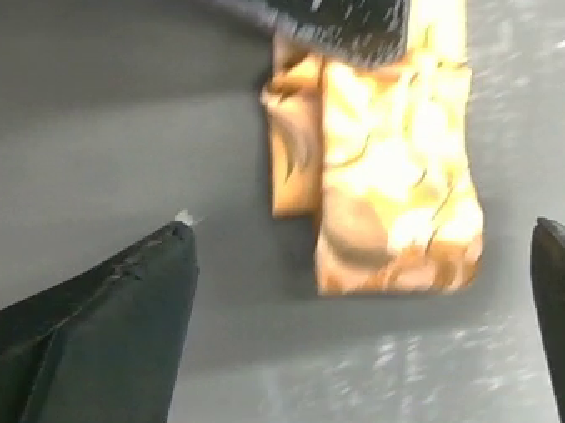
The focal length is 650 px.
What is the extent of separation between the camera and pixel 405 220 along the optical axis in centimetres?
14.3

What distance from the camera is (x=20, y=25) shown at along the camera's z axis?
15.0 cm

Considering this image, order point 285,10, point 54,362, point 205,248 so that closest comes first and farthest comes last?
1. point 54,362
2. point 285,10
3. point 205,248

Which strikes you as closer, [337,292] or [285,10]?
[285,10]

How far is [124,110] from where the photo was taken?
155mm

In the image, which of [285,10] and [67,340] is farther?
[285,10]

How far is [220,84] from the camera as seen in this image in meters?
0.154

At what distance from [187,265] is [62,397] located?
0.192ft

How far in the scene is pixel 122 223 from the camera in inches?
6.32

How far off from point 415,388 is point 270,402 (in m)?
0.038

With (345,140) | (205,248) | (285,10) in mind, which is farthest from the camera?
(205,248)

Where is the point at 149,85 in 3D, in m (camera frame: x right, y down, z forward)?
(-0.031, -0.029, 0.154)

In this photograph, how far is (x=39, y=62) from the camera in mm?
152

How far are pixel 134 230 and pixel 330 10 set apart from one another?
0.238 feet

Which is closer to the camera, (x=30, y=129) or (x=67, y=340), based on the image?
(x=67, y=340)

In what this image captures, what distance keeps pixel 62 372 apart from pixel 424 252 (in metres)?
0.081

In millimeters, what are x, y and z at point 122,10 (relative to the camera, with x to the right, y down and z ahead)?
(-36, -46, 150)

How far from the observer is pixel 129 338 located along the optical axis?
0.115 m

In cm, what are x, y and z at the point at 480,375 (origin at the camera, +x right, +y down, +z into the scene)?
(5.2, 4.3, 17.1)

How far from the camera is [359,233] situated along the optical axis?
0.467 ft

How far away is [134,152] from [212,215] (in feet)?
0.077

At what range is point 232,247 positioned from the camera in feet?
0.532
